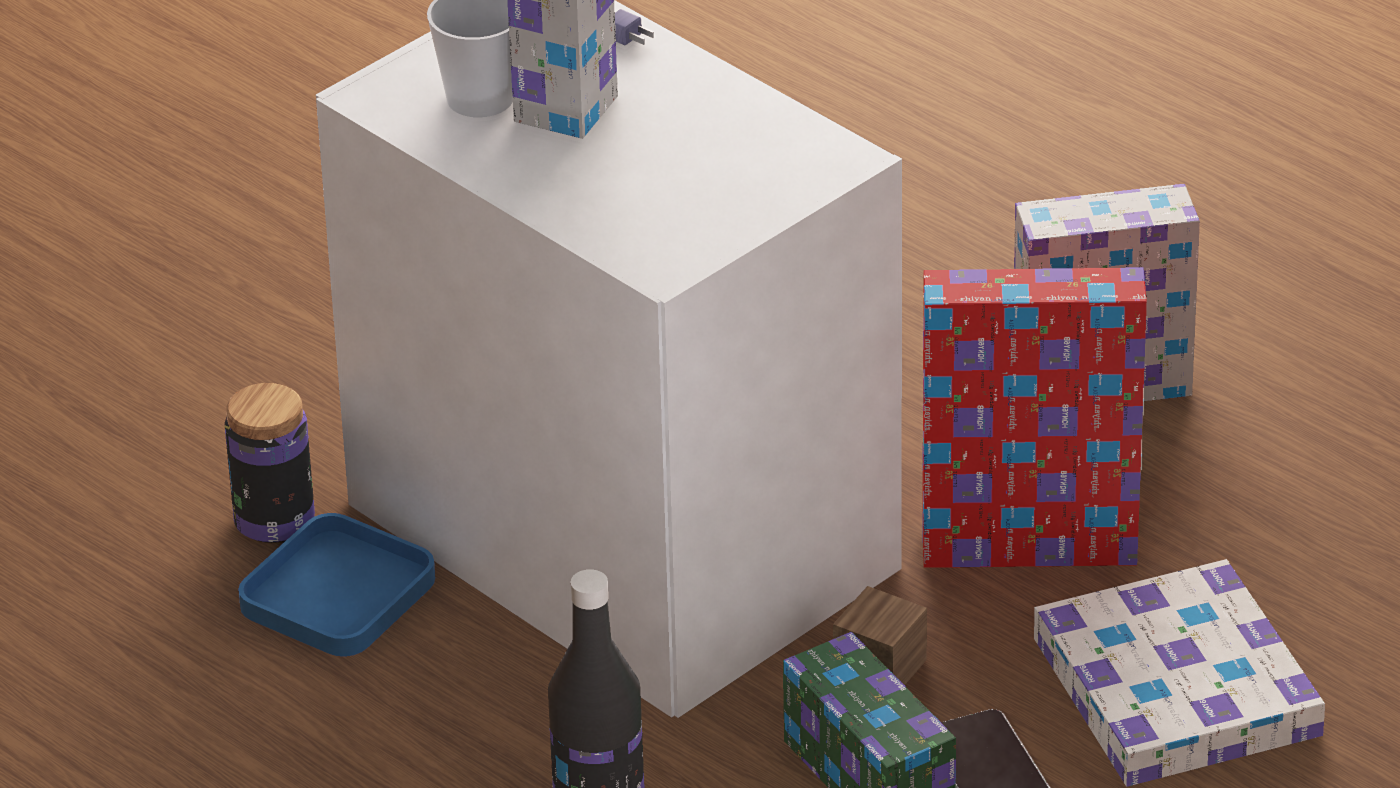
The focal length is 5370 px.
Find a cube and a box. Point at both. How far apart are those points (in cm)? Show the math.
Cube: pixel (888, 630), depth ≈ 463.9 cm
Box: pixel (1032, 416), depth ≈ 469.0 cm
Difference across the image ≈ 22.5 cm
Depth difference = 469.0 - 463.9 = 5.1 cm
Straight-line distance = sqrt(difference across the image^2 + depth difference^2) = sqrt(22.5^2 + 5.1^2) = 23.1 cm
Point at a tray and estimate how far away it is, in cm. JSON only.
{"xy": [337, 584], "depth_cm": 479.3}
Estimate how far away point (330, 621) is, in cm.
475.3
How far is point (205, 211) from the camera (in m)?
5.25
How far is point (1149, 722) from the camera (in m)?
4.57
